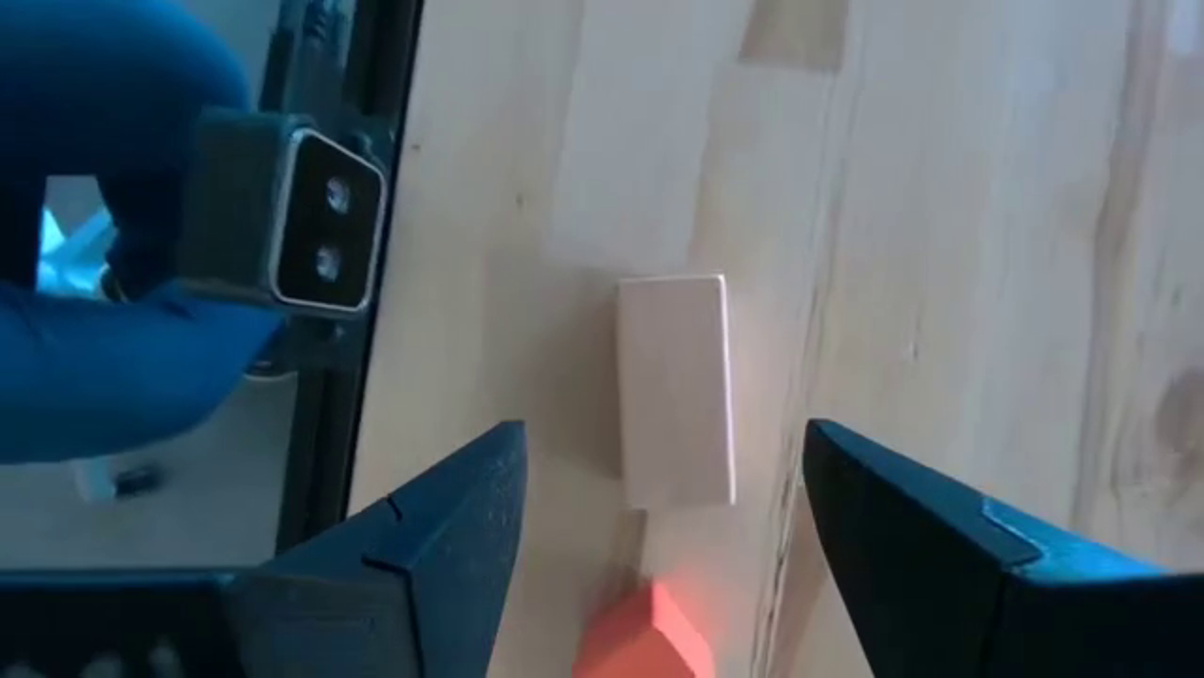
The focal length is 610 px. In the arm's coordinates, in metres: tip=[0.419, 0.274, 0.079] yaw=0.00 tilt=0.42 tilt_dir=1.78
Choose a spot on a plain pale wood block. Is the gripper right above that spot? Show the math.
Plain pale wood block: at (674, 394)
Going straight down, the gripper lands at: (671, 420)
Offset right in the picture ≈ 0.000 m
Offset up in the picture ≈ 0.007 m
Picture right, in the arm's axes = (cos(yaw), sin(yaw)) = (cos(0.00), sin(0.00)) = (1.000, 0.000)
Picture up, in the arm's axes = (-sin(yaw), cos(yaw)) = (0.000, 1.000)
Move = offset right × picture right + offset up × picture up = 0.000 × (1.000, 0.000) + 0.007 × (0.000, 1.000) = (0.000, 0.007) m
Target = tip + move = (0.419, 0.274) + (0.000, 0.007) = (0.419, 0.281) m
Distance to move = √(0.000² + 0.007²) = 0.007 m
Lined up (within 0.02 m)? 0.007 < 0.02, so yes
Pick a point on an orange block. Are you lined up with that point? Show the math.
Orange block: at (642, 643)
Going straight down, the gripper lands at: (671, 420)
Offset right in the picture ≈ -0.008 m
Offset up in the picture ≈ -0.058 m
Picture right, in the arm's axes = (cos(yaw), sin(yaw)) = (cos(0.00), sin(0.00)) = (1.000, 0.000)
Picture up, in the arm's axes = (-sin(yaw), cos(yaw)) = (0.000, 1.000)
Move = offset right × picture right + offset up × picture up = -0.008 × (1.000, 0.000) + (-0.058) × (0.000, 1.000) = (-0.008, -0.058) m
Target = tip + move = (0.419, 0.274) + (-0.008, -0.058) = (0.411, 0.216) m
Distance to move = √((-0.008)² + (-0.058)²) = 0.059 m
Lined up (within 0.02 m)? 0.059 ≥ 0.02, so no
